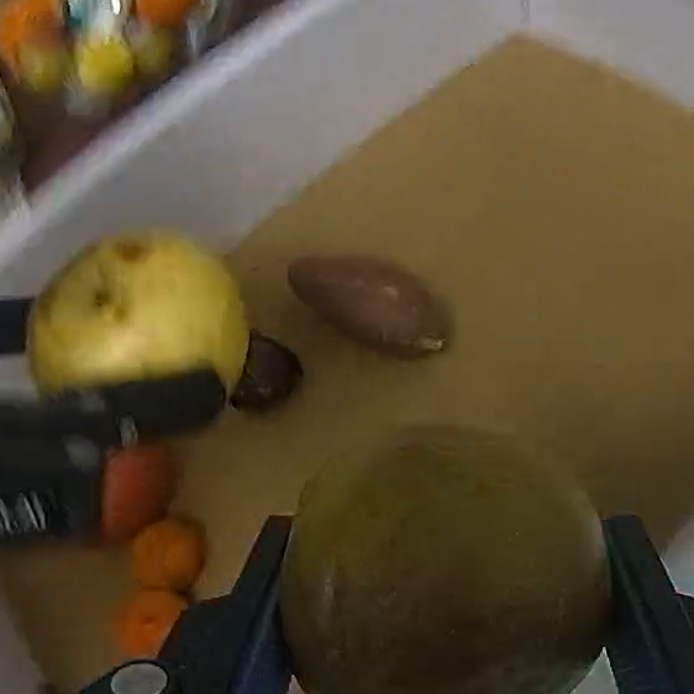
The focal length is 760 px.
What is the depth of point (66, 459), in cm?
13.8
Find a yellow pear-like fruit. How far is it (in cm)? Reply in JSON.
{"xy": [145, 301], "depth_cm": 20.0}
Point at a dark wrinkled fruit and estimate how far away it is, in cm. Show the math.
Location: (385, 308)
Opposite edges: (354, 338), (386, 261)
Apparent size = √((386 − 354)² + (338 − 261)²) = 83 px
True size ≈ 3.7 cm
Distance = focal length × true size ÷ apparent size = 760 × 3.7 ÷ 83 = 33.9 cm
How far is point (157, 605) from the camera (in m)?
0.285
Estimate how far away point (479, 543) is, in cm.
9.2
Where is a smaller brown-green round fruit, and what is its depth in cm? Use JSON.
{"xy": [447, 569], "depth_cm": 9.0}
